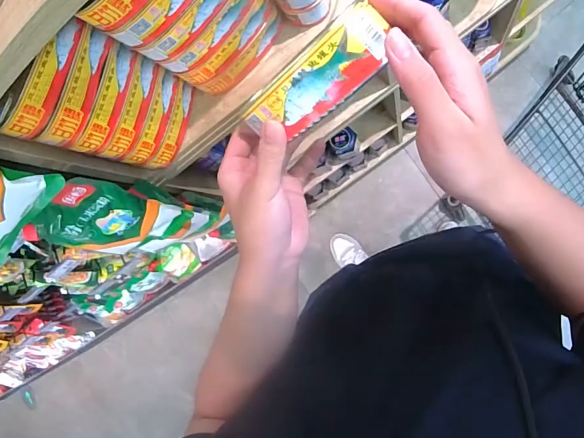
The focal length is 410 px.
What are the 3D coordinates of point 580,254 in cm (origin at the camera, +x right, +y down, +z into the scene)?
(21.1, 3.4, 24.0)

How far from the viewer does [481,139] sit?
8.20 inches

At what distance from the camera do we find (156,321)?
6.007 feet

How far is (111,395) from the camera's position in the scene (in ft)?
6.302

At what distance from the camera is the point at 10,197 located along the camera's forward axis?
0.972 ft

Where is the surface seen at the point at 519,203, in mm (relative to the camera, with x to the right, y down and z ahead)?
(146, -5, 229)

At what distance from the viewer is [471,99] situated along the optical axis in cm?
20.4

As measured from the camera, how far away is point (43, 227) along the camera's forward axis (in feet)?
1.387

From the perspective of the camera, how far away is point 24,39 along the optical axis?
20.7 cm

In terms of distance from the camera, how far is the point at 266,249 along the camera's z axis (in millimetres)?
331

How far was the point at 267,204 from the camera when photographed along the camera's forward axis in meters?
0.317

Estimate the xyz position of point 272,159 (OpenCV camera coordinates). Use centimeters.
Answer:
(-1.5, -4.4, 30.3)
